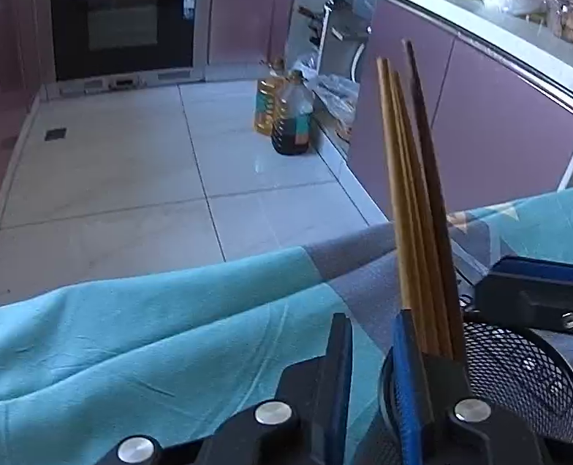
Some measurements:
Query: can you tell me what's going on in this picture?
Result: a black gripper is reaching over a teal and grey cloth toward some chopsticks in a mesh holder, with a tiled kitchen floor, purple cabinets and a couple of bottles behind.
Query: Less than 400 cm between the lens and the surface at (283,104)?
Result: yes
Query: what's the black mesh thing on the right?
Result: it's a round black mesh holder with chopsticks in it.
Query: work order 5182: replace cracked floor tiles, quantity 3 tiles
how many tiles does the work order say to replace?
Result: 3 tiles
Query: How far away does the surface at (232,31) sit from the point where this was shot? Use cm. Use a full sentence.
Result: The surface at (232,31) sits 217 cm from the camera.
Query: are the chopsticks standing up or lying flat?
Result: they're standing upright, leaning slightly.
Query: Depth order question: does the surface at (145,255) come after the holder located at (520,382) going away from the camera?
Result: yes
